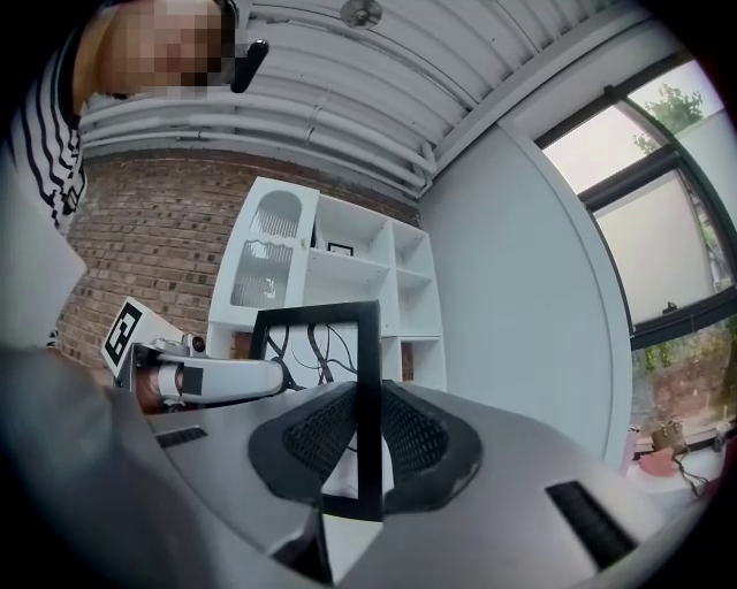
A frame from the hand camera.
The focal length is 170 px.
| point (367, 362) distance from lens | 4 inches |
| point (419, 304) observed depth | 38 inches |
| est. distance point (326, 296) to point (394, 131) | 57 inches |
